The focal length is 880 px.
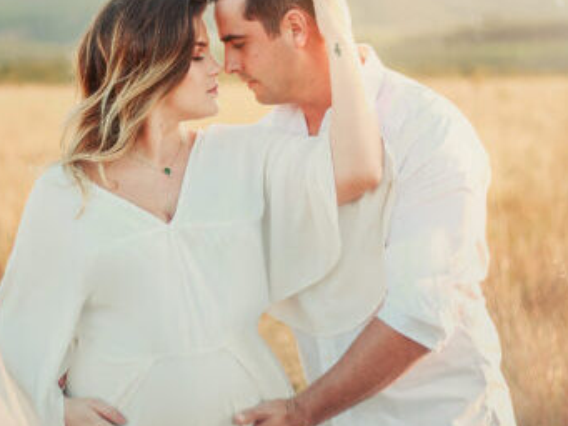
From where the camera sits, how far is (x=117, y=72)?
221cm

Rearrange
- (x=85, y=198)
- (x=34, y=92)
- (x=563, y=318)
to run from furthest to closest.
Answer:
(x=34, y=92), (x=563, y=318), (x=85, y=198)

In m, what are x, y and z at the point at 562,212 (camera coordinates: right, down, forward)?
(2.06, -0.01, 6.75)

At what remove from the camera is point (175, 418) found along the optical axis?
2125 millimetres

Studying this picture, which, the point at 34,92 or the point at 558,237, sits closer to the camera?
the point at 558,237

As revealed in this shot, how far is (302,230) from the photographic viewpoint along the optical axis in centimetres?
228

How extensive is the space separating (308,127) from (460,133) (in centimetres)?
60

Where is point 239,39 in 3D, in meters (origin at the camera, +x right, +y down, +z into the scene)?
(-0.14, -0.55, 2.78)

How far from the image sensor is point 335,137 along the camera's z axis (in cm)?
221

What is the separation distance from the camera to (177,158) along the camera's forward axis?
2310 millimetres

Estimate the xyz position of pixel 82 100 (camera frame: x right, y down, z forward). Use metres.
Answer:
(-0.55, -0.31, 2.35)

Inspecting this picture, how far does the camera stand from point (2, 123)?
13.1 metres

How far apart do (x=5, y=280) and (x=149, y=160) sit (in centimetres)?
48

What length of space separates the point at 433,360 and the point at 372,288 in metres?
0.29

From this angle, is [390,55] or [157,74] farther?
[390,55]

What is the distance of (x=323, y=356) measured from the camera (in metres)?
2.68

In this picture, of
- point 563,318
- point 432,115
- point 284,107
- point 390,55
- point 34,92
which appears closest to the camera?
point 432,115

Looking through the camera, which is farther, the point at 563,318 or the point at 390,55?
the point at 390,55

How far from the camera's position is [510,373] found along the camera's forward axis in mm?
4092

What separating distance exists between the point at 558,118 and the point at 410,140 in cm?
1037

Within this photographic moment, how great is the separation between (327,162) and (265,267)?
349 mm

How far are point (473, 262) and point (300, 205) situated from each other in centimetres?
52

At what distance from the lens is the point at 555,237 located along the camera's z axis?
6006 millimetres
